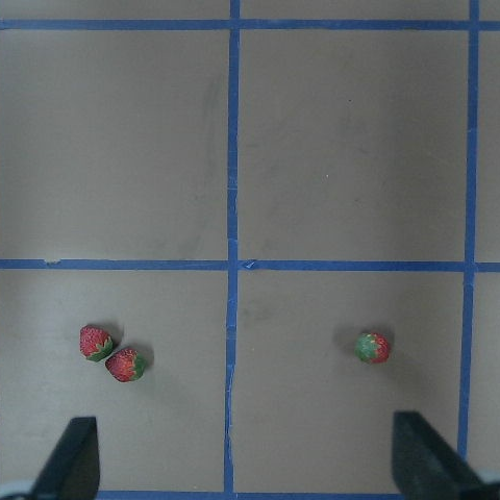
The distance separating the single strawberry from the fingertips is 13 in.
